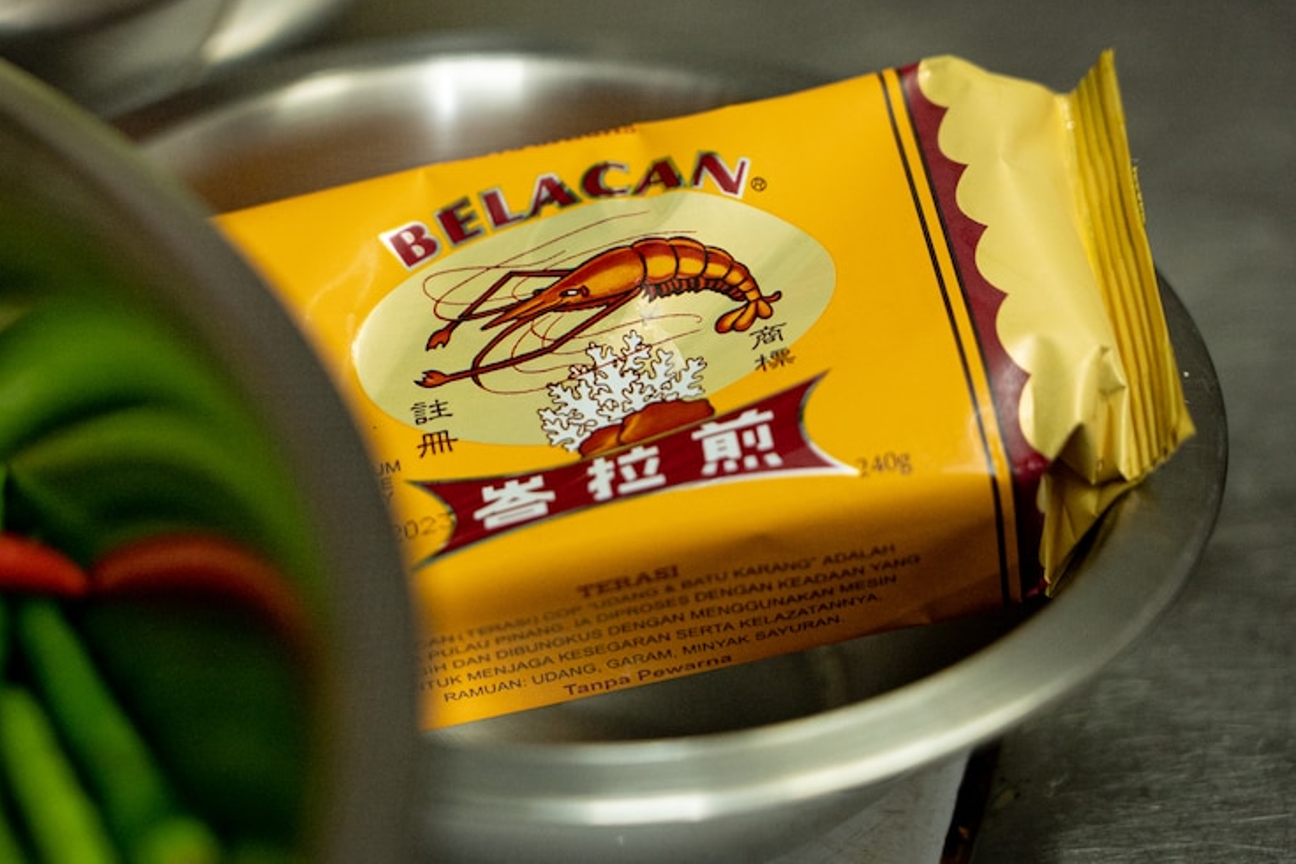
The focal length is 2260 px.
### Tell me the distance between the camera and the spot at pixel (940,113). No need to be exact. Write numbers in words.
thirty-nine centimetres

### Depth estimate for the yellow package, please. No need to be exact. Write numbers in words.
thirty-seven centimetres

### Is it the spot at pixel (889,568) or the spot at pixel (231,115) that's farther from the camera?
the spot at pixel (231,115)

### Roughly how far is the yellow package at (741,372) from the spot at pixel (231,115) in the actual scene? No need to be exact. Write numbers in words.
twelve centimetres

